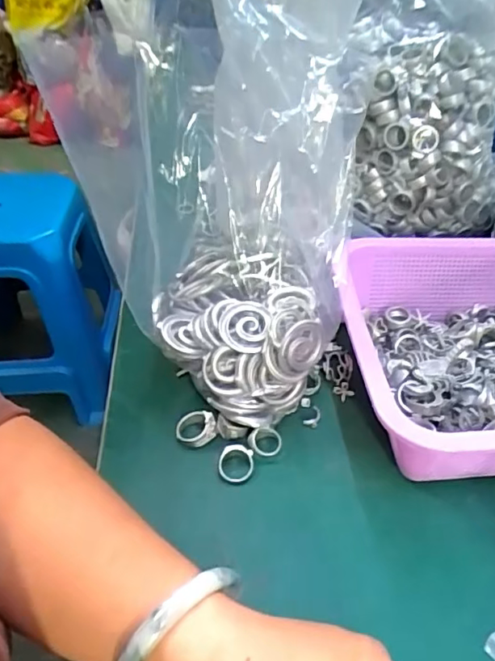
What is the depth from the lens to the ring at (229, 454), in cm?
35.8
